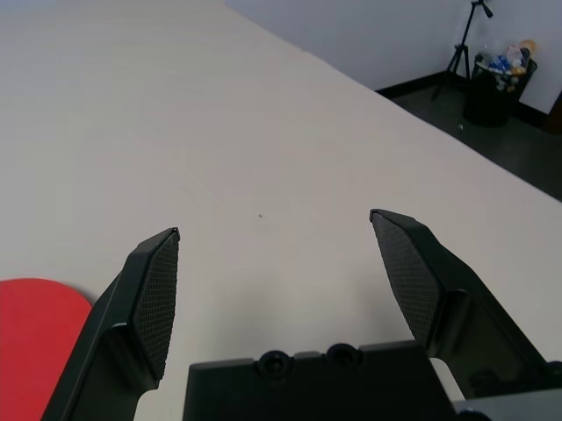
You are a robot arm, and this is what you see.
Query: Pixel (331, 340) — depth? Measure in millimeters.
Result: 200 millimeters
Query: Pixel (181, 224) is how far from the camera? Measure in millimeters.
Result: 253 millimeters
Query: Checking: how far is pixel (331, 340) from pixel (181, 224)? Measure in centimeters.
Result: 13.2 centimeters
